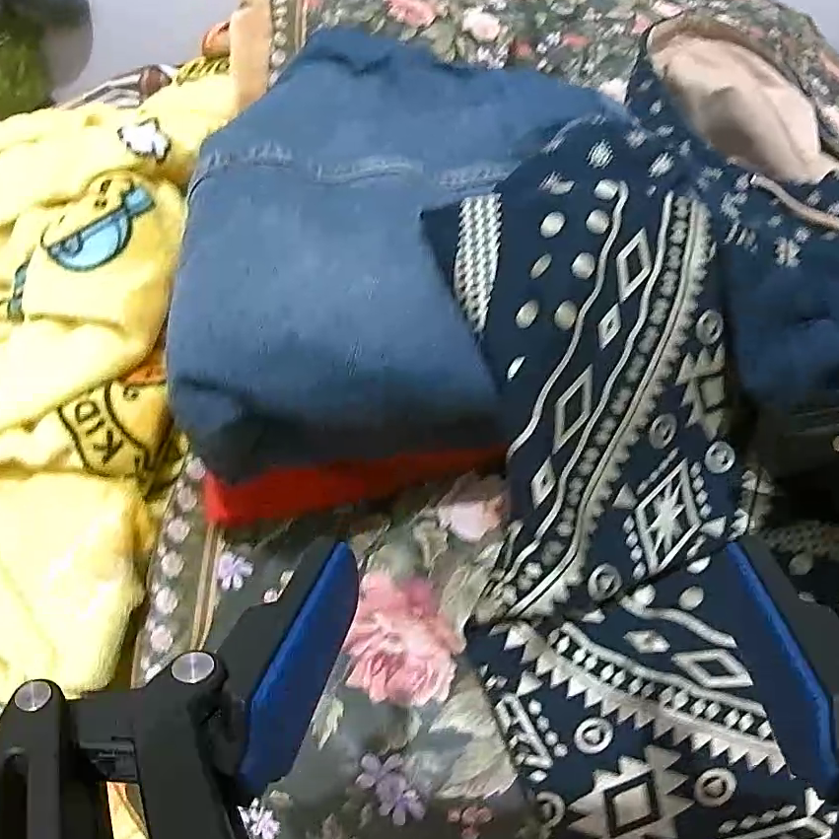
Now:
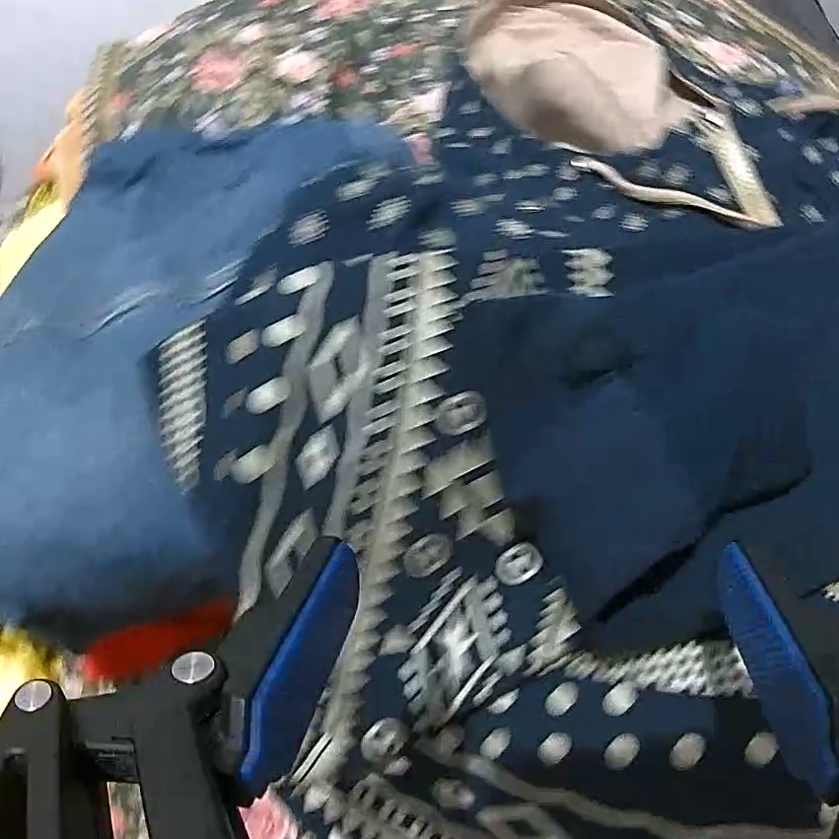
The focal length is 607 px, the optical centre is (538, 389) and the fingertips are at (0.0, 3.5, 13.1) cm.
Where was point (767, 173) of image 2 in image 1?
out of view
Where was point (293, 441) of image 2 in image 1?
[590, 308]
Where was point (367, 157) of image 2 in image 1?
[618, 117]
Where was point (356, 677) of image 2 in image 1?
[591, 522]
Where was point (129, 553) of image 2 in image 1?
[391, 373]
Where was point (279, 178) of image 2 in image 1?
[515, 112]
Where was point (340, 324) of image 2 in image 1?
[637, 233]
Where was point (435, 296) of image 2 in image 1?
[700, 236]
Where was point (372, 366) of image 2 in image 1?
[657, 270]
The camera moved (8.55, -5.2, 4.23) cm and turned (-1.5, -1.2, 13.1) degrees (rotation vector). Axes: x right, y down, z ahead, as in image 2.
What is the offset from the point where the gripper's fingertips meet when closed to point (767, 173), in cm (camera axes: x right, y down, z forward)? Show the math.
Match in image 1: out of view, so can't triangulate
Depth ~ 25.2 cm
Right of the camera ~ 10.5 cm
Down from the camera ~ -9.9 cm
From the fingertips = (right, down, depth) - fingertips = (10.5, -9.9, 25.2) - (0.0, 3.5, 13.1) = (10.5, -13.4, 12.1) cm
Would closing now pinch that exact spot? no
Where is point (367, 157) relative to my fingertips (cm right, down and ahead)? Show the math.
Match in image 1: (618, 117)
Lens distortion: too large to triangulate
Depth ~ 24.2 cm
Right of the camera ~ -7.4 cm
Down from the camera ~ -10.1 cm
From the fingertips = (right, down, depth) - fingertips = (-7.4, -10.1, 24.2) - (0.0, 3.5, 13.1) = (-7.4, -13.6, 11.1) cm
Would closing now pinch that exact spot? no
